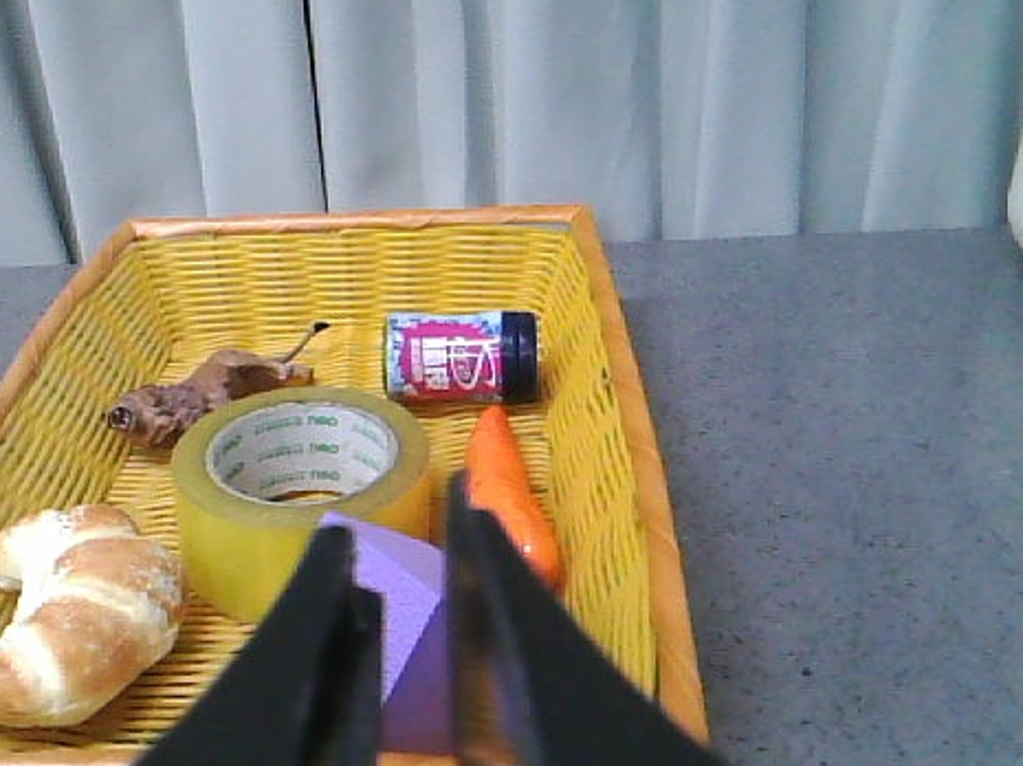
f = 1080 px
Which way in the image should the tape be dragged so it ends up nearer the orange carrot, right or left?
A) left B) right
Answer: B) right
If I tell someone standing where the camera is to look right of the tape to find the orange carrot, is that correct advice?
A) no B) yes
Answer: B) yes
